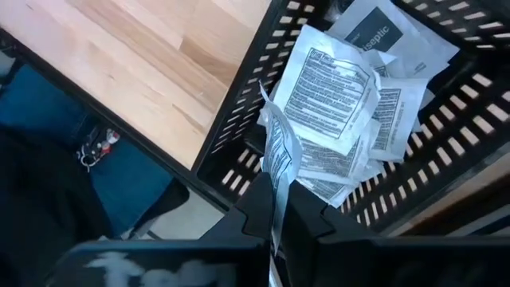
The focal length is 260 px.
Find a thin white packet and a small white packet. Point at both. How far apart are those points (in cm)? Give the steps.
Thin white packet: at (327, 99), depth ≈ 13.3 cm
Small white packet: at (331, 191), depth ≈ 17.8 cm
Offset in the image plane ≈ 5.8 cm
Depth offset = 17.8 - 13.3 = 4.5 cm
Total distance = √(offset in the image plane² + depth offset²) = √(5.8² + 4.5²) = 7.3 cm
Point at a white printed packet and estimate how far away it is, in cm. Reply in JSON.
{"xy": [372, 25], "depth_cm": 13.1}
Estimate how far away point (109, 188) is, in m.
0.640
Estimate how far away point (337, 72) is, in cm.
12.8
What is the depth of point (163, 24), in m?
0.186
